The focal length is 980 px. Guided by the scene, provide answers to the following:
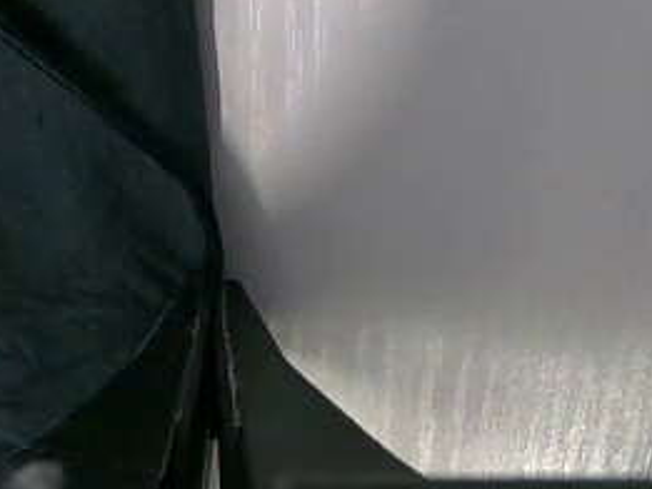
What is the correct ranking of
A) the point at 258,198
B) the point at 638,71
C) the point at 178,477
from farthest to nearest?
the point at 258,198 > the point at 638,71 > the point at 178,477

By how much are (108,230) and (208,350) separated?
0.032 m

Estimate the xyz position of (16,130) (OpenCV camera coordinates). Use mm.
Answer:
(-44, -16, 136)

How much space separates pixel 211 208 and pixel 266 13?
0.030 m

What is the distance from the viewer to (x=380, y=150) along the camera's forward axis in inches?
5.06

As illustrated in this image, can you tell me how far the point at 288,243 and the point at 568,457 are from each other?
4.9 cm

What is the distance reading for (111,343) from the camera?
15.5cm

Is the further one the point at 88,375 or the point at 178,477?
the point at 88,375

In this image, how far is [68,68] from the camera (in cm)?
13.1

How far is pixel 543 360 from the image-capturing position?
0.440 ft

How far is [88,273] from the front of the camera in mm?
148

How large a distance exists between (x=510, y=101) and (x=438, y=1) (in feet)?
0.048

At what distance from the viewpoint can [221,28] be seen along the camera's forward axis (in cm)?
12.9

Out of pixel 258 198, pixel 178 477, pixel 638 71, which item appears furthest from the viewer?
pixel 258 198

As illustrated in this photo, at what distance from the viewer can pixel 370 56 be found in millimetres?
122

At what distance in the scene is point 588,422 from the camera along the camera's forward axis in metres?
0.136

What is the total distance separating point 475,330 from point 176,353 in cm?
4.4

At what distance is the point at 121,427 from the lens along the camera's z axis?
91 millimetres

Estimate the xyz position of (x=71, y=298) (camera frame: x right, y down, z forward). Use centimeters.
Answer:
(-4.0, 0.8, 15.1)

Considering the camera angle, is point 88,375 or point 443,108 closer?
point 443,108

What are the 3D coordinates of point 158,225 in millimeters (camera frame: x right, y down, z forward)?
(-24, -3, 140)

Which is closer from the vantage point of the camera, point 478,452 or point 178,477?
point 178,477
